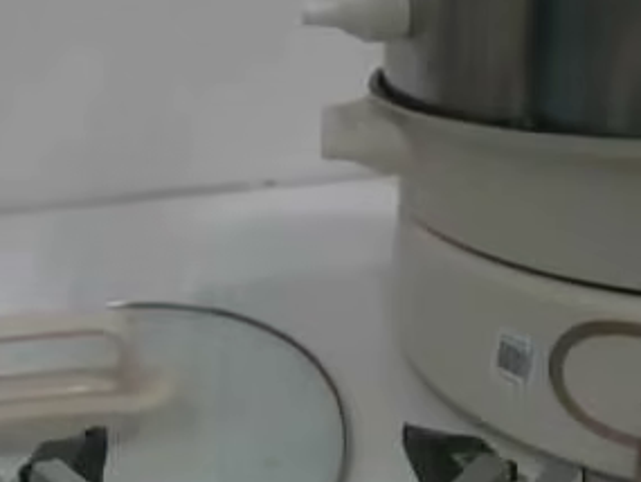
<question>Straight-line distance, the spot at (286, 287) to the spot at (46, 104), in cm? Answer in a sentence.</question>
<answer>The distance from the spot at (286, 287) to the spot at (46, 104) is 32.8 centimetres.</answer>
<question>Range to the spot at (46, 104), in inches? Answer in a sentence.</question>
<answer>From the viewpoint of this photo, the spot at (46, 104) is 26.6 inches away.</answer>
